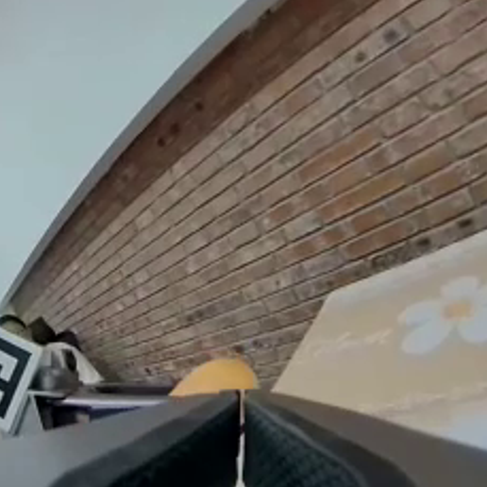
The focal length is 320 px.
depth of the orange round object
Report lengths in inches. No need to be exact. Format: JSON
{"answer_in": 10}
